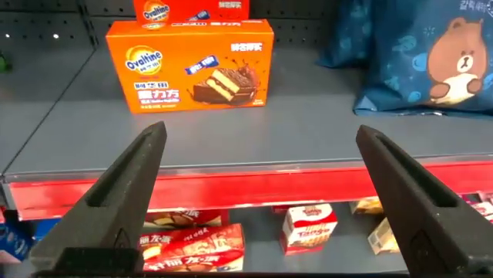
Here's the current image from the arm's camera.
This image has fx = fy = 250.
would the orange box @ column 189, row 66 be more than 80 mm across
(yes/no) Yes
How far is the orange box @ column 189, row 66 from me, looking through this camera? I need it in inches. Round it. 11 in
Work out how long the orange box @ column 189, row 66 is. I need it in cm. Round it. 17 cm
